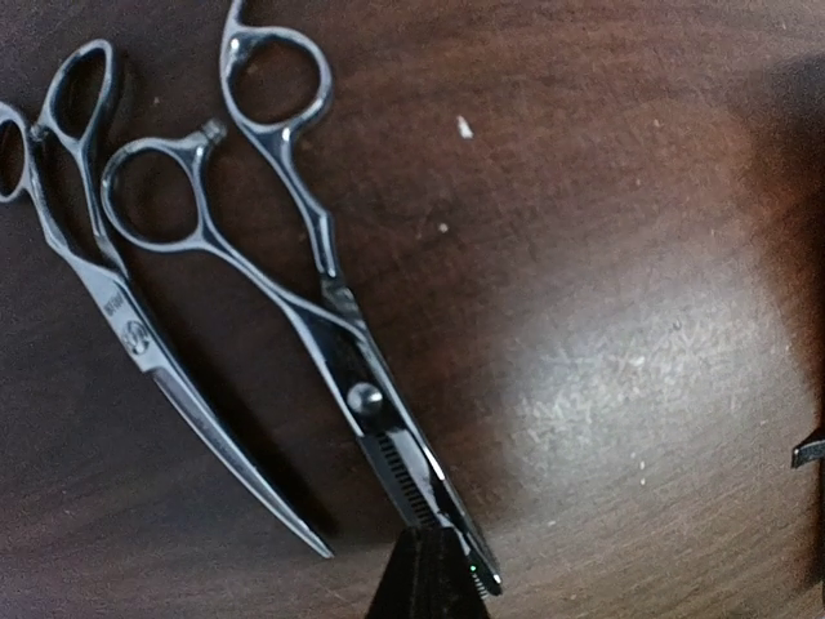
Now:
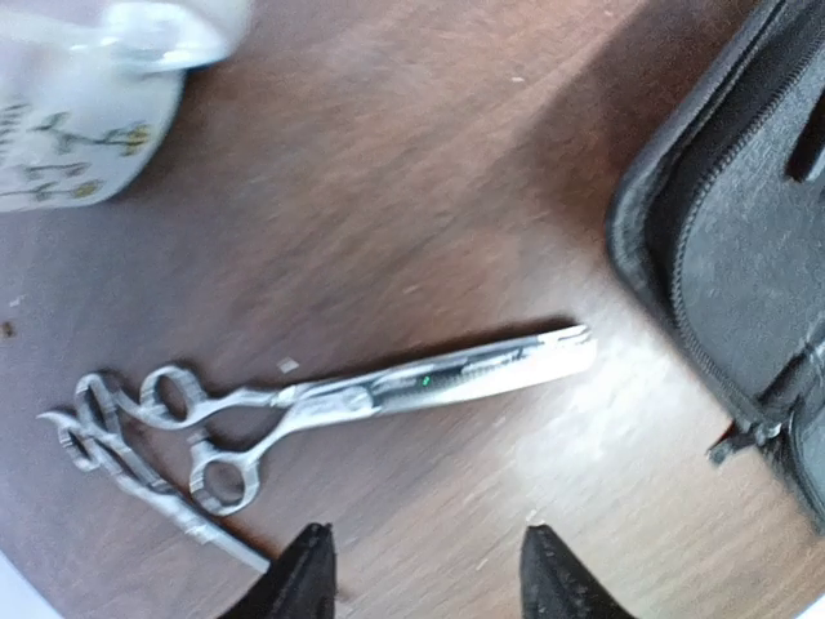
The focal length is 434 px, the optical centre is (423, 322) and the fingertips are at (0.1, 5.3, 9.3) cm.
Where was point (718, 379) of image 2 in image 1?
out of view
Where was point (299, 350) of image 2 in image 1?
[494, 116]
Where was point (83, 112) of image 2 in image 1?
out of view
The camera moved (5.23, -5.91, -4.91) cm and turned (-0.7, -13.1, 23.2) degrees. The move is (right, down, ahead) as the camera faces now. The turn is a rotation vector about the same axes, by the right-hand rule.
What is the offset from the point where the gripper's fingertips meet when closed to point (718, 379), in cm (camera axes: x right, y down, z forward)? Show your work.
Match in image 1: out of view, so can't triangulate
Depth ≈ 10.2 cm
Right of the camera ≈ 8.3 cm
Down from the camera ≈ 1.6 cm
Offset = (right, down, depth) - fingertips = (8.3, 1.6, 10.2) - (0.1, 5.3, 9.3) = (8.2, -3.7, 0.9) cm
Between the fingers? no
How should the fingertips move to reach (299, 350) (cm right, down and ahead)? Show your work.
Match in image 1: (494, 116)
Lens distortion: noticeable, but triangulation still works here
Without the rotation = (494, 116) rotated by (0.7, 13.1, -23.2) degrees = (504, 68)
Shift in y = 68 - 350 = -282 px
Pixels from centre = 68 - 322 = -254 px
Depth = (focal length · move down - pixels from centre · move ahead) / shift = (434 · (-5.91) - (-254) · (-4.91)) / (-282) = (-2564.94 - 1247.14) / (-282) = -3812.08 / (-282) = 13.5 cm
Right of the camera = (x - centre x) · depth / focal length = (299 - 423) · 13.5 / 434 = -3.9 cm
Down from the camera = (y - centre y) · depth / focal length = (350 - 322) · 13.5 / 434 = 0.9 cm
Offset = (right, down, depth) - fingertips = (-3.9, 0.9, 13.5) - (0.1, 5.3, 9.3) = (-4.0, -4.4, 4.2) cm
Between the fingers? no
